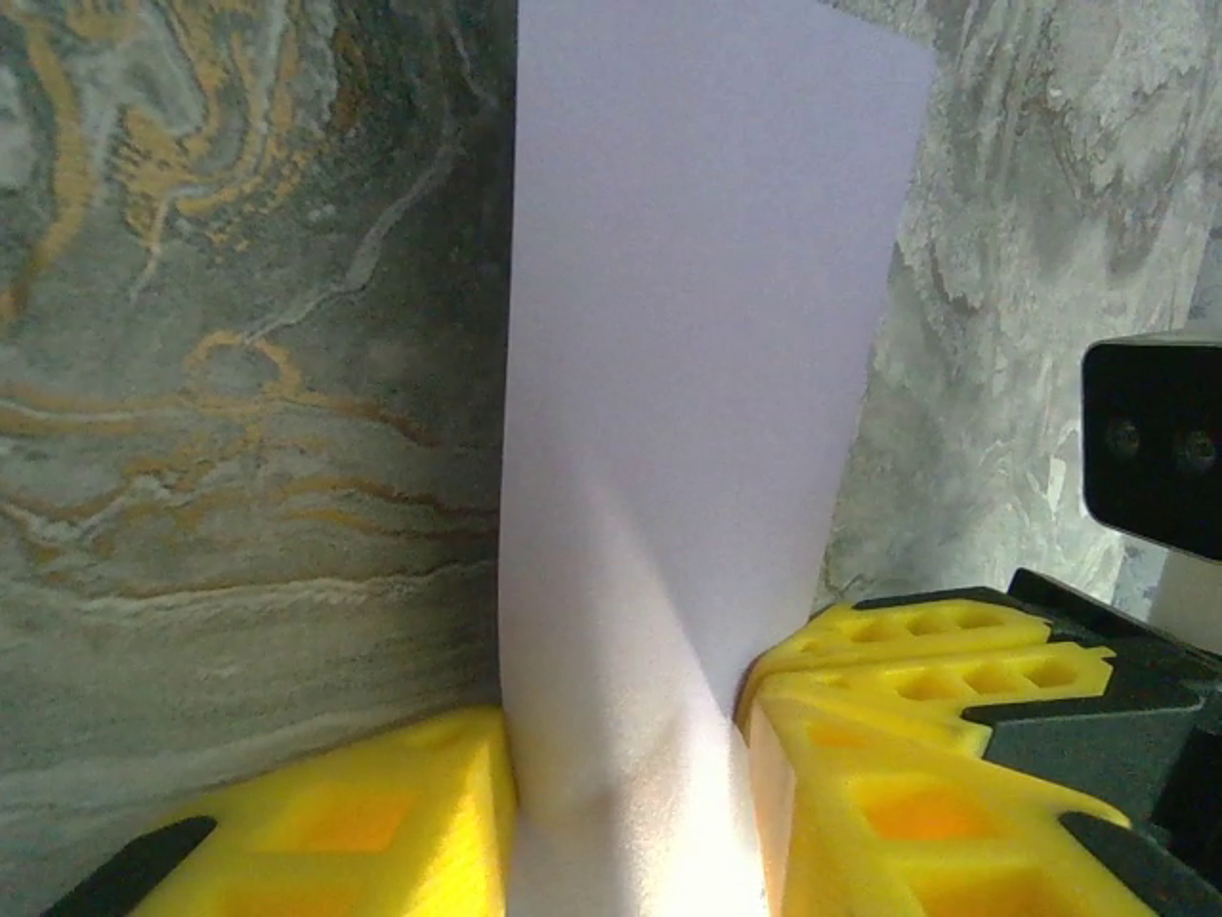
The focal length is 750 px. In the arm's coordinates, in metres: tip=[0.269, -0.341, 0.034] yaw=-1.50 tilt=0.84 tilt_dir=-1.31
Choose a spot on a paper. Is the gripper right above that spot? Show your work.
Paper: at (688, 344)
Where the gripper would land: (631, 741)
Offset right in the image ≈ 0.006 m
Offset up in the image ≈ 0.049 m
Image right, in the arm's axes = (cos(yaw), sin(yaw)) = (cos(-1.50), sin(-1.50)) = (0.071, -0.997)
Image up, in the arm's axes = (-sin(yaw), cos(yaw)) = (0.997, 0.071)
Move = offset right · image right + offset up · image up = 0.006 · (0.071, -0.997) + 0.049 · (0.997, 0.071) = (0.049, -0.003) m
New position = tip + move = (0.269, -0.341) + (0.049, -0.003) = (0.318, -0.344) m
Length of the move = √(0.049² + (-0.003)²) = 0.049 m
Lined up (within 0.02 m)? 0.049 ≥ 0.02, so no
